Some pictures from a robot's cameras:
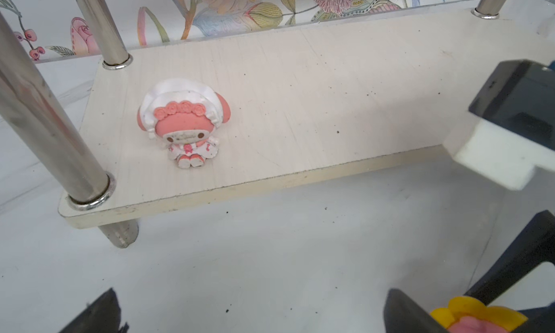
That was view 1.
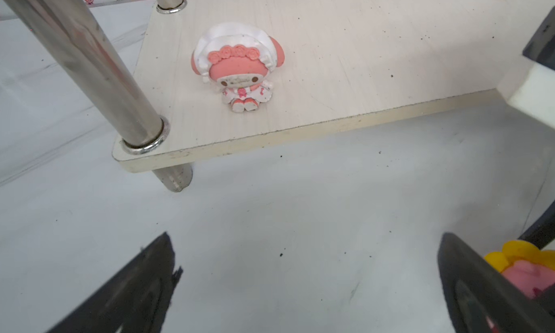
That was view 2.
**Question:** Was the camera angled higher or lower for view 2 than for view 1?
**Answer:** lower

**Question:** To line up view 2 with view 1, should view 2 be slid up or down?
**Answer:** down

